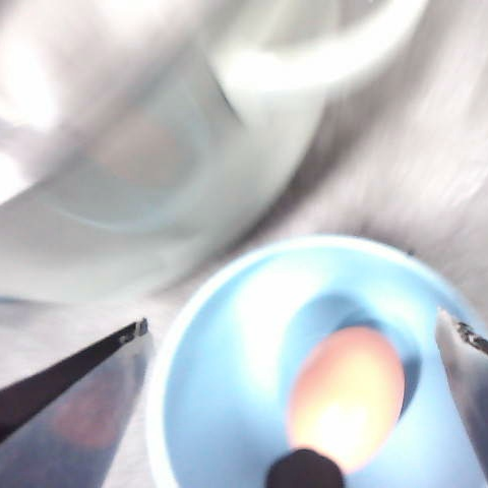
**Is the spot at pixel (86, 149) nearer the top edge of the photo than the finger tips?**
yes

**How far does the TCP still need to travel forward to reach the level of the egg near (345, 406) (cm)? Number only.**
1.8

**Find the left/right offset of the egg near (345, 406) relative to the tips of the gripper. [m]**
0.017 to the right

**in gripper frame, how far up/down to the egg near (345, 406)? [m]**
0.043 down

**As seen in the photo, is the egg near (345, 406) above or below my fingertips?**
below

